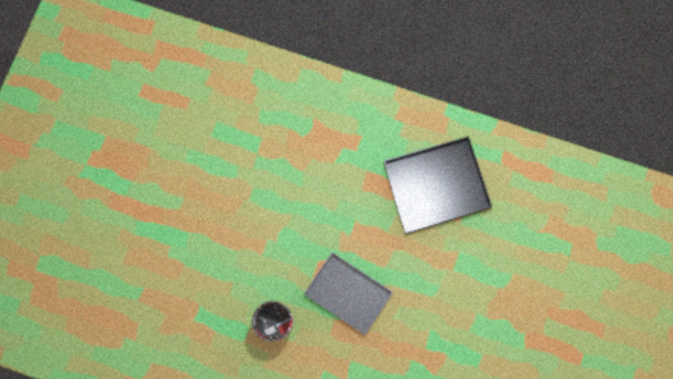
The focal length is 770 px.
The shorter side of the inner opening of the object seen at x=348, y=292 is 7.2 centimeters.
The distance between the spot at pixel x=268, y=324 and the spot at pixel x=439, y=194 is 32.7 centimeters.
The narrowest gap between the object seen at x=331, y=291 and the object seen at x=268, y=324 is 3.2 centimeters.
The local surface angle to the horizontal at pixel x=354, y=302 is 0 deg.
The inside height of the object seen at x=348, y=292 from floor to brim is 1.1 centimeters.
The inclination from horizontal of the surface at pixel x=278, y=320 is 1 deg.
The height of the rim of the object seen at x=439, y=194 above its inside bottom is 1.6 centimeters.
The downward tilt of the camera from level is 77 deg.
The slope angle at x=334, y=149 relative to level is 0 deg.
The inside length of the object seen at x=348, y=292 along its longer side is 10.6 centimeters.
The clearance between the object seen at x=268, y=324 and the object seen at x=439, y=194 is 20.7 centimeters.
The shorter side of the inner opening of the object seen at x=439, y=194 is 11.2 centimeters.
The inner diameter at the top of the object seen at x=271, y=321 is 5.4 centimeters.
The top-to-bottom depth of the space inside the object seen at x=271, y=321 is 5.5 centimeters.
